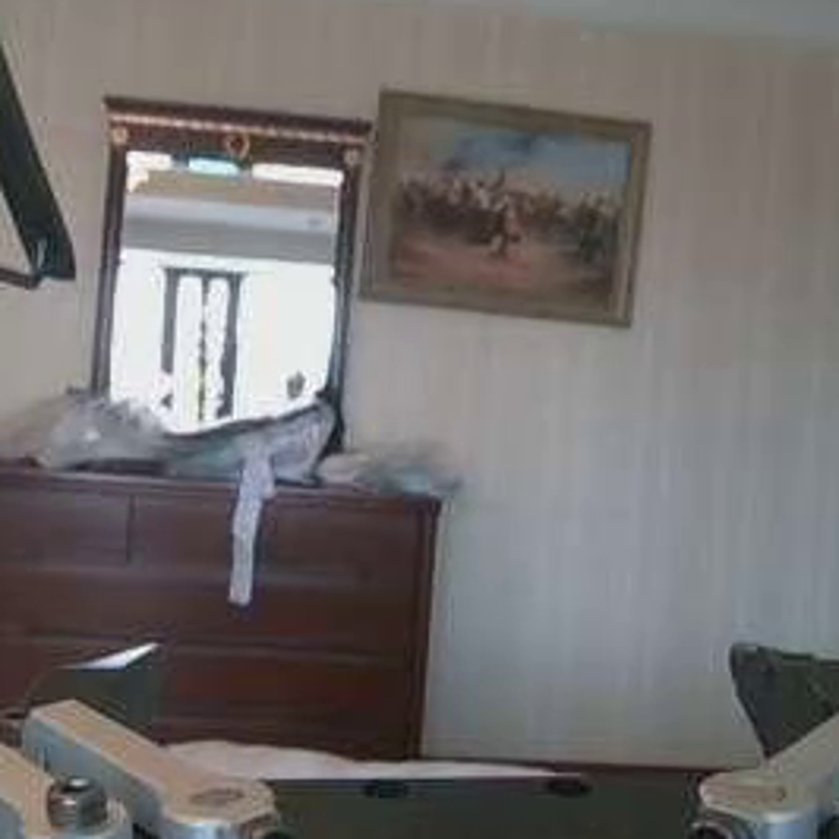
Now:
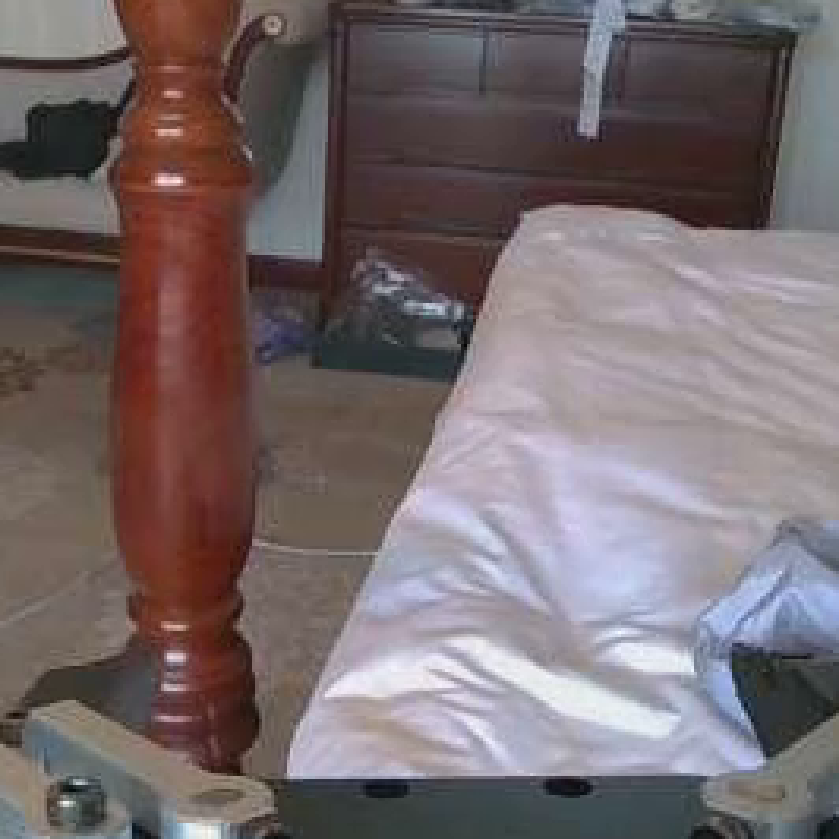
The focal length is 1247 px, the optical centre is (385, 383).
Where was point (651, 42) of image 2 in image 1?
[300, 508]
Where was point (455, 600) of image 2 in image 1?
out of view
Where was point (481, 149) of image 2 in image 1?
[127, 618]
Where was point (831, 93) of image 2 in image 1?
[475, 545]
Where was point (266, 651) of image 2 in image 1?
out of view
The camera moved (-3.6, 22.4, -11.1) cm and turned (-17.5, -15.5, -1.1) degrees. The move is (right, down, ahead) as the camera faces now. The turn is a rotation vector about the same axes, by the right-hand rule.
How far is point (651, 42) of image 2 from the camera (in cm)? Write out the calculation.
Same point in image 1: (300, 508)
Lens distortion: small
Corrected for the turn = (300, 508) rotated by (17.5, 15.5, 1.1) degrees = (646, 121)
Parallax in y = 121 - 42 = 79 px
Pixels from centre = 121 - 383 = -262 px
Depth = (focal length * move down - pixels from centre * move ahead) / parallax = (1247 * 22.4 - (-262) * (-11.1)) / 79 = (27932.8 - 2908.2) / 79 = 25024.6 / 79 = 316.8 cm
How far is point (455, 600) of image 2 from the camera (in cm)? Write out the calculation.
Same point in image 1: out of view, so can't triangulate
Depth by eye ~ 68.8 cm
